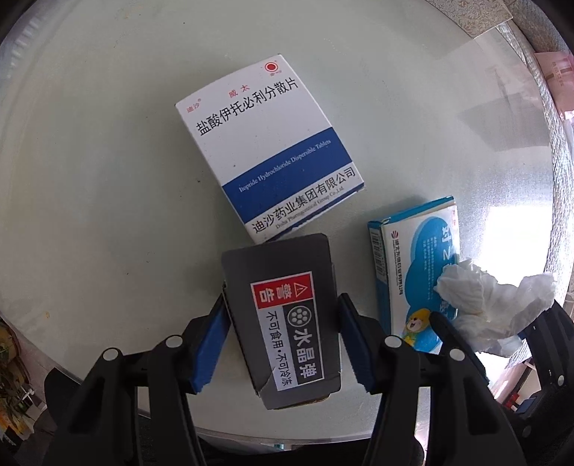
Estimate the camera's range to the dark grey box at (283, 324). [cm]
=> 9 cm.
Guess how far the surface at (261, 106) is from the lens. [cm]
=> It's roughly 9 cm from the lens.
The white-and-blue tablet box at (268, 146) — depth? [cm]
=> Around 9 cm.
